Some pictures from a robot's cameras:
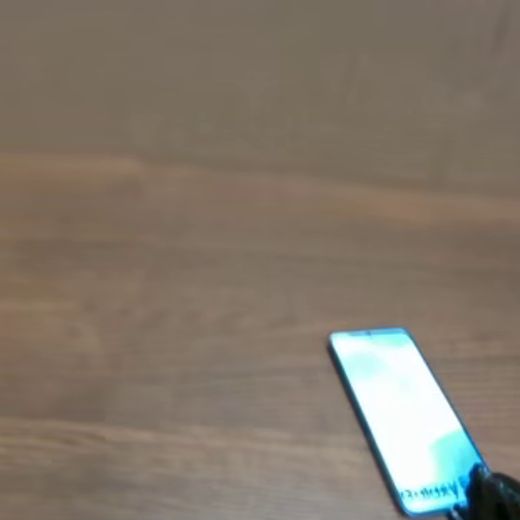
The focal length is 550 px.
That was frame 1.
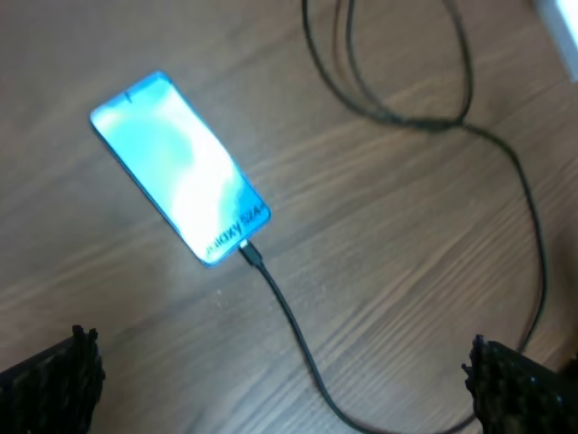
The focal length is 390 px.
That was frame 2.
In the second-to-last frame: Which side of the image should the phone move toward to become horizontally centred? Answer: left
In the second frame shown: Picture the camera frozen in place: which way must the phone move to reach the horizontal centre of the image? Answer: right
